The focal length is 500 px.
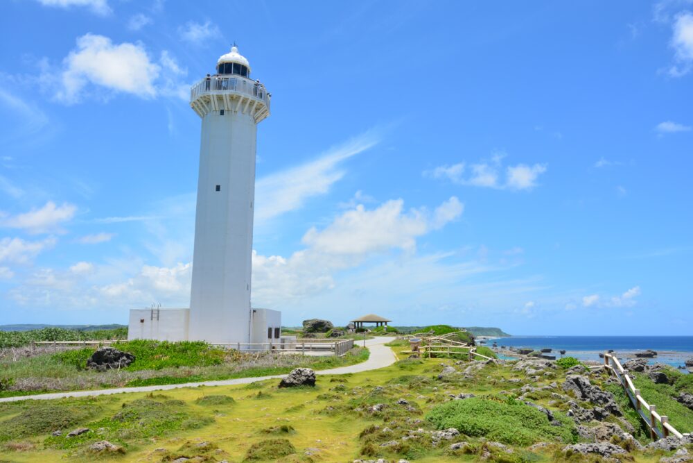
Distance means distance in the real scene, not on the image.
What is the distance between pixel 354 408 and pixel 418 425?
127 inches

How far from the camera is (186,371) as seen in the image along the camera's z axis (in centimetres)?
2636

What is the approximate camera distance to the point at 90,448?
38.7ft

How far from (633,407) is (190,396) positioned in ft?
57.6

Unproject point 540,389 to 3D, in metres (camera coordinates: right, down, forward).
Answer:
(7.52, 6.11, 19.39)

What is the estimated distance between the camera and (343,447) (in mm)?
12383

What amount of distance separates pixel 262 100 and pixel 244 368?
70.3ft

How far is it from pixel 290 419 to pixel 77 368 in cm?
1735

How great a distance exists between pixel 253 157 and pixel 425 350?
65.7 feet

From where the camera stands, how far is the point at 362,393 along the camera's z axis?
19.4 meters

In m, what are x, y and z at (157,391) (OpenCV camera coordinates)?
(-7.92, 6.68, 20.94)

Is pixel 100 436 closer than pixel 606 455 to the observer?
No

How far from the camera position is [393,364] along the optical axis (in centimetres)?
3198

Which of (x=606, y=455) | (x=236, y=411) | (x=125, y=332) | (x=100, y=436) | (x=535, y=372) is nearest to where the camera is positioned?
(x=606, y=455)

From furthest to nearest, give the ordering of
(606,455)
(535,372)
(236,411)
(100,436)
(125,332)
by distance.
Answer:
(125,332), (535,372), (236,411), (100,436), (606,455)

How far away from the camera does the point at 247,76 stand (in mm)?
40312

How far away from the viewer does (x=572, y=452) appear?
10.7m

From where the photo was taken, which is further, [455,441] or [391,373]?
[391,373]

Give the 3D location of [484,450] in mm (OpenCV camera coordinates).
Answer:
(3030, 4784, 10945)

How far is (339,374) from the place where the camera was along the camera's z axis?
25.9m

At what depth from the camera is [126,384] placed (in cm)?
2280

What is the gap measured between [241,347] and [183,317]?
5.33 m
